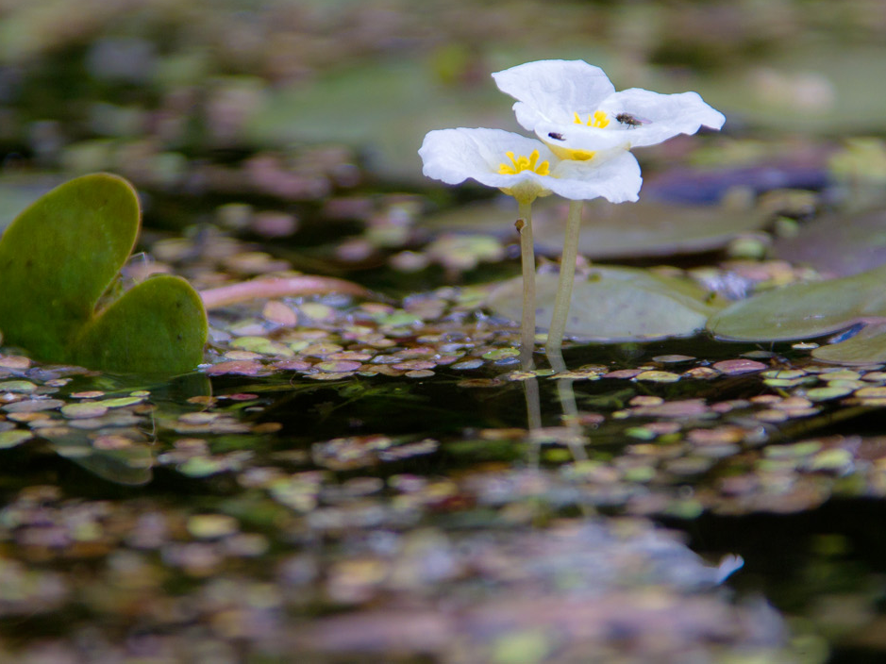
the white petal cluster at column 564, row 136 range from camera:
20.1 centimeters.
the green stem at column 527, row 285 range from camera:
21.8 centimeters.
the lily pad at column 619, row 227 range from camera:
27.2 centimeters.
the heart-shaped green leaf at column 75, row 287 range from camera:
22.8 centimeters.
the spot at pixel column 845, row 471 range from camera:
19.5 centimeters.
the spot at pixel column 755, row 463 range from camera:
19.7 centimeters.
